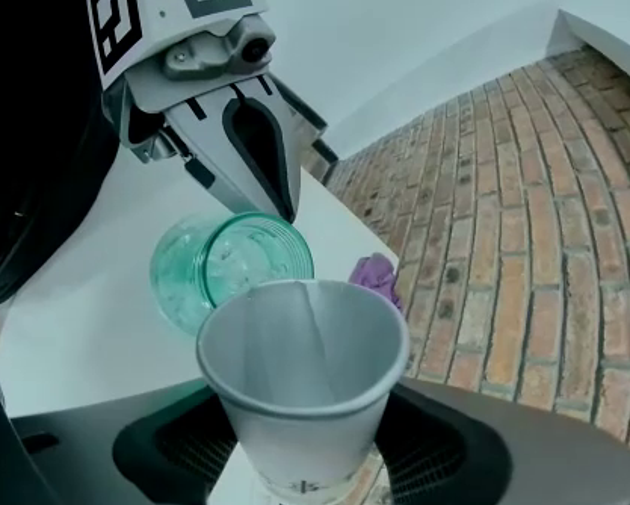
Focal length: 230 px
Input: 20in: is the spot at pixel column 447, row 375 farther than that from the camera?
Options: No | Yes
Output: No
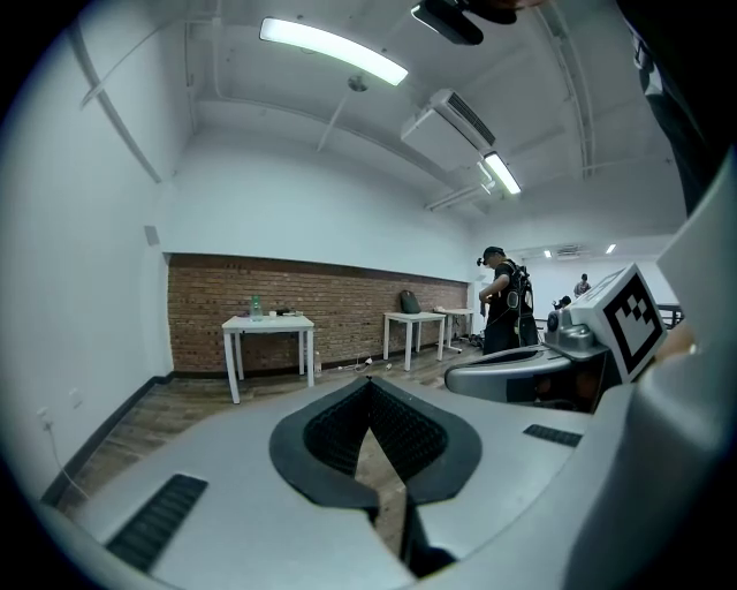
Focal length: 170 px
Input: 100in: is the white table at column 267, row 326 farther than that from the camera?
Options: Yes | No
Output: No
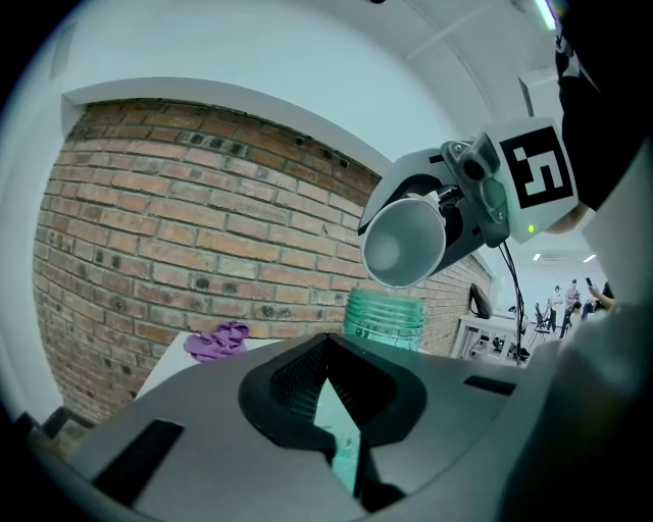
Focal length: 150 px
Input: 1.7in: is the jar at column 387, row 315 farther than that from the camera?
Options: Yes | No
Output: Yes
